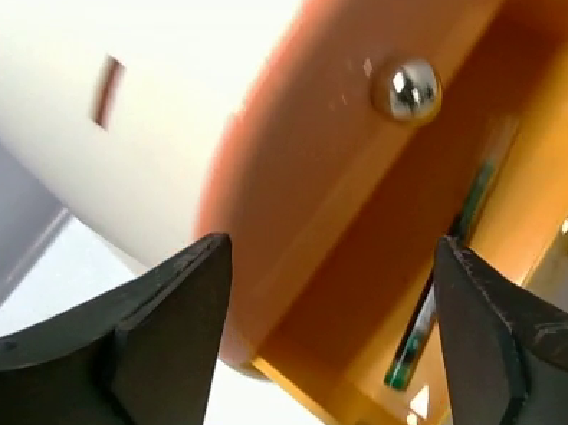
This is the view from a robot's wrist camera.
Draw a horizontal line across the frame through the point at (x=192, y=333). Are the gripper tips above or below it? Above.
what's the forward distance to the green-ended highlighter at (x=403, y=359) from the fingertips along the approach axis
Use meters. 0.019 meters.
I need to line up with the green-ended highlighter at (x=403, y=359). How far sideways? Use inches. 1.2 inches right.
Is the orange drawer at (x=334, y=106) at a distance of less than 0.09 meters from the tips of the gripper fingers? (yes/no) Yes.
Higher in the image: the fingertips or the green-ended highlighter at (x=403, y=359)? The fingertips.
